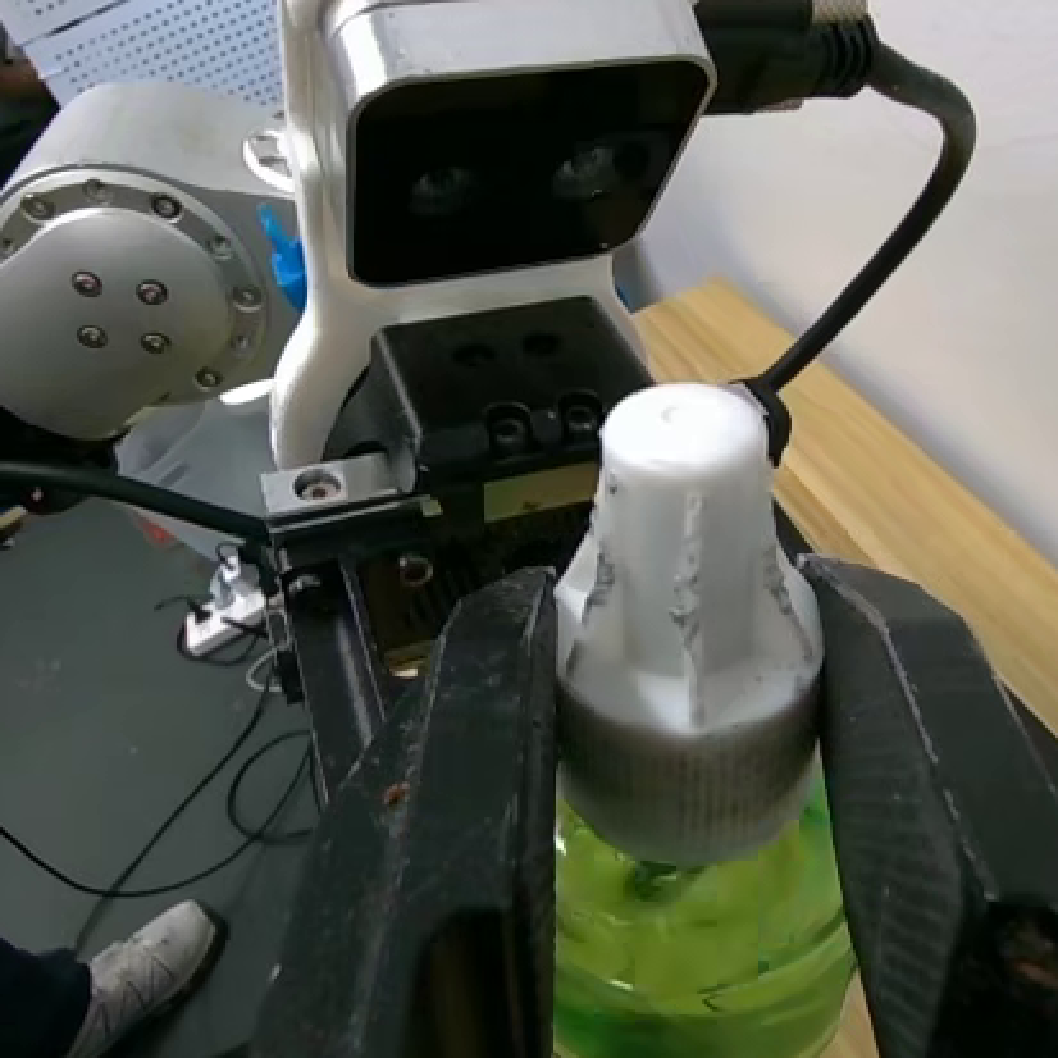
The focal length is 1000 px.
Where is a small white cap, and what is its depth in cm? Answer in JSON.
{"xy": [687, 618], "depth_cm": 8.2}
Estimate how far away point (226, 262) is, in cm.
20.5
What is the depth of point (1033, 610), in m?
0.397
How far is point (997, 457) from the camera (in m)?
0.423
